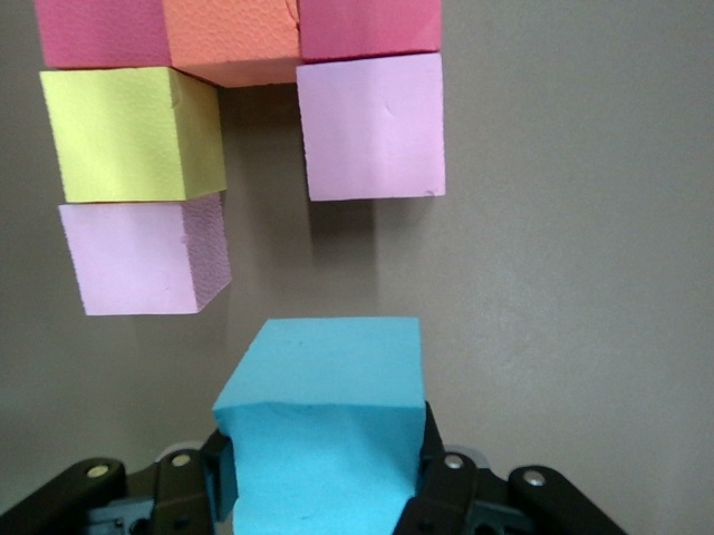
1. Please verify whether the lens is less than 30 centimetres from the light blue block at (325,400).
yes
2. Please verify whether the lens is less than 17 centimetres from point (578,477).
no
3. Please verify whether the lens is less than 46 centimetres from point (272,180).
yes
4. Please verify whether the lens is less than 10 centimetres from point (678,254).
no
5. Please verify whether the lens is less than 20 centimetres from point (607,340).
no
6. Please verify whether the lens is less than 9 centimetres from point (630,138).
no
